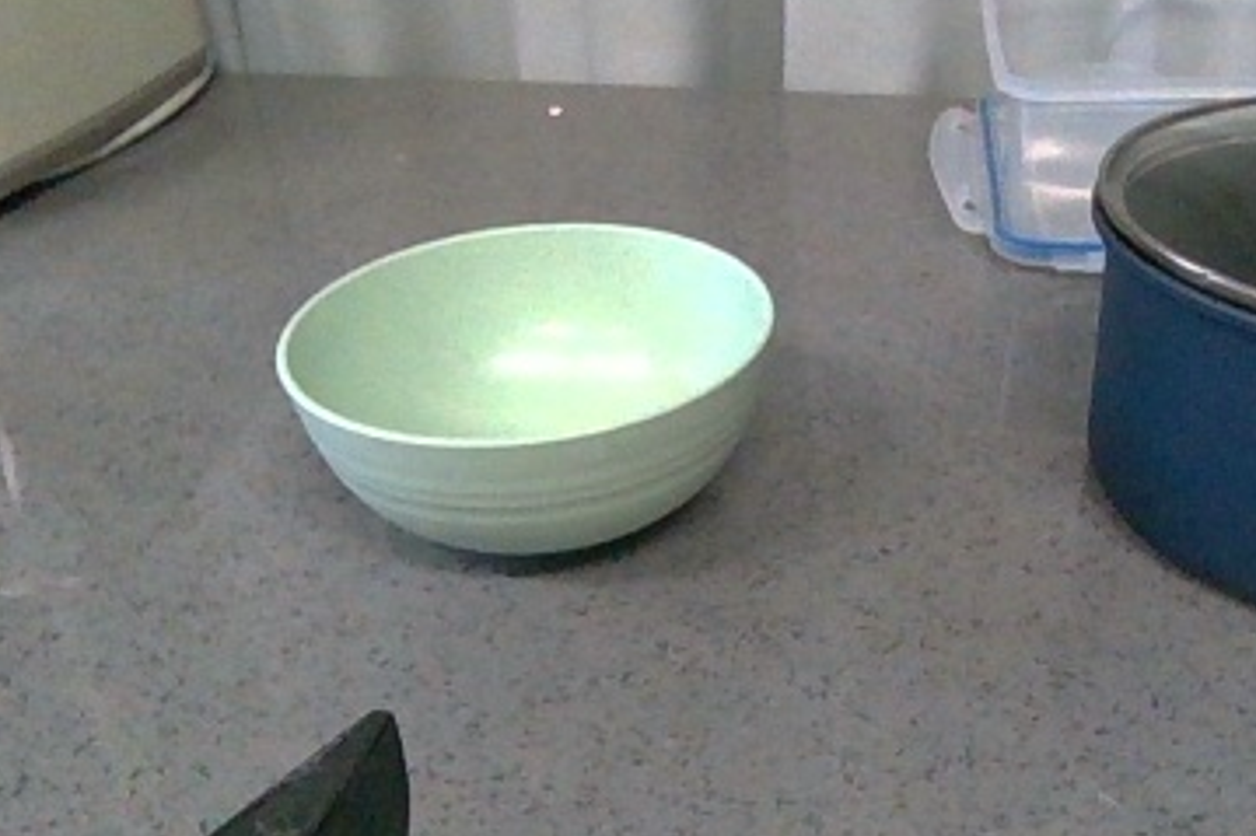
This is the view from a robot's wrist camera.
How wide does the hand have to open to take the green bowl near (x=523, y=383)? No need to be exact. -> approx. 120 mm
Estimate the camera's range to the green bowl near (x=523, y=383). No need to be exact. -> approx. 428 mm
